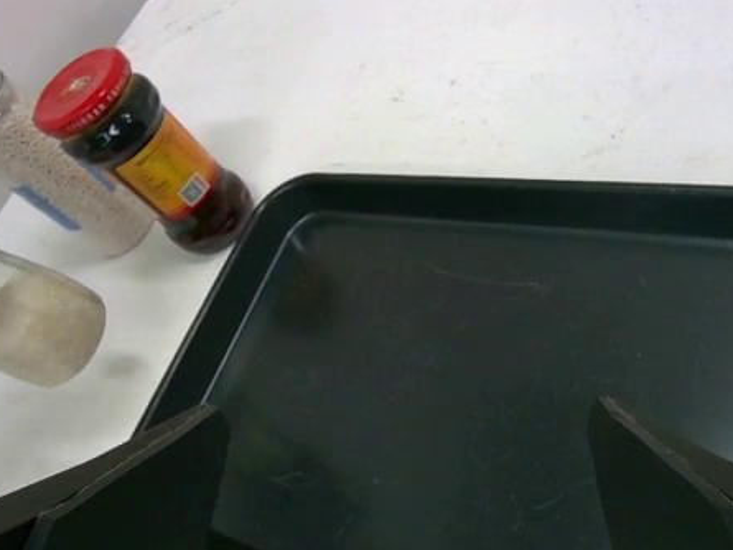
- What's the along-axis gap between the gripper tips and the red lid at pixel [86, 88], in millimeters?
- 263 millimeters
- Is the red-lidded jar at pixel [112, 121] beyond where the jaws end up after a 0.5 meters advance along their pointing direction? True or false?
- false
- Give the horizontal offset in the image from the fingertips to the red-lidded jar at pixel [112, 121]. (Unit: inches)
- 6.9 inches left
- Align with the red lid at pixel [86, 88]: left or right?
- left
